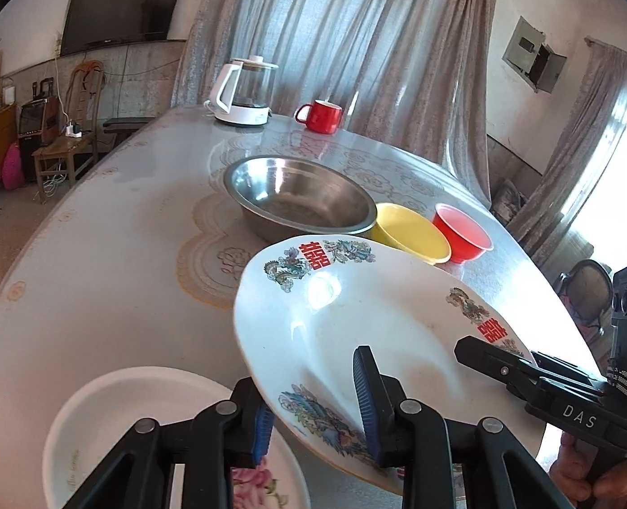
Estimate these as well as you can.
> distance from camera to the surface at (533, 183)?
(a) 215.3 centimeters (b) 127.0 centimeters
a
> distance from camera to the desk at (118, 220)?
(a) 66.1 centimeters (b) 40.9 centimeters (c) 25.4 centimeters (d) 106.7 centimeters
c
> distance from camera to the pink-flower plate at (121, 404)?
(a) 11.6 centimeters (b) 6.1 centimeters
a
> distance from camera to the dragon plate at (365, 327)?
(a) 69.8 centimeters (b) 16.9 centimeters (c) 8.3 centimeters (d) 34.3 centimeters
b
> distance from camera to the surface at (213, 291)?
(a) 47.0 centimeters (b) 22.4 centimeters (c) 98.6 centimeters
b
> distance from camera to the surface at (372, 451)?
(a) 3.3 centimeters (b) 24.8 centimeters (c) 12.7 centimeters (d) 6.5 centimeters
d
> Depth to the surface at (184, 64), please.
(a) 134.4 centimeters (b) 91.4 centimeters (c) 197.7 centimeters
a
> Depth reading at the surface at (453, 119)?
(a) 157.9 centimeters (b) 83.3 centimeters
a
